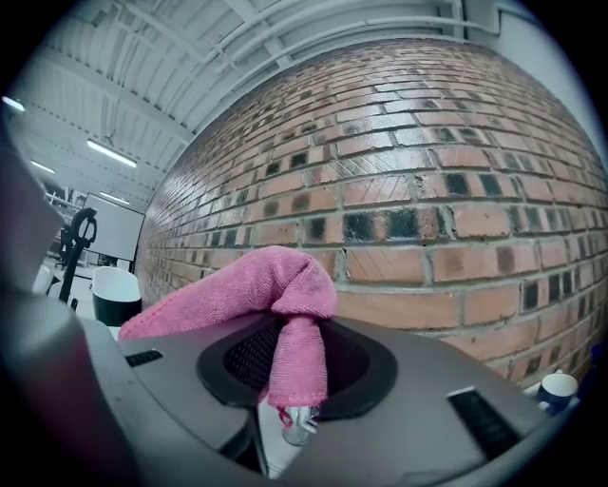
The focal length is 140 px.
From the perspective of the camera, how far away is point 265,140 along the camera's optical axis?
0.419 m

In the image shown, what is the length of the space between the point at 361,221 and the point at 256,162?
1.206 feet

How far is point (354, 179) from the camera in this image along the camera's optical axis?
24.1 centimetres

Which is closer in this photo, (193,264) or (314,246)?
(314,246)

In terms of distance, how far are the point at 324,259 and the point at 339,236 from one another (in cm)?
4.5

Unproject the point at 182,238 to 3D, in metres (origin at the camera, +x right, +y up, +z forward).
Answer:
(-0.543, 0.014, 0.557)

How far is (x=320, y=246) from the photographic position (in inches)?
9.53

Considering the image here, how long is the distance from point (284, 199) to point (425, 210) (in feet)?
0.866

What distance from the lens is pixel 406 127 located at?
210mm

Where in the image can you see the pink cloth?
[249,285]

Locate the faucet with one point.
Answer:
(297, 424)

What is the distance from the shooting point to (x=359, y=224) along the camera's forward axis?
21.9 cm

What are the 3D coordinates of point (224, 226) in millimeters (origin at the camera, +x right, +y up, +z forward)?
(-222, 43, 394)

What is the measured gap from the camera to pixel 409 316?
0.507 feet

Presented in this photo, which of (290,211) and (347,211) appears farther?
(290,211)

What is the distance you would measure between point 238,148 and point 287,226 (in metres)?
0.465

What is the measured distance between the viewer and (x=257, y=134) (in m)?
0.459

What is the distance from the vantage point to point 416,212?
0.180m

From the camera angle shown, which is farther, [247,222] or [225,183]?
[225,183]
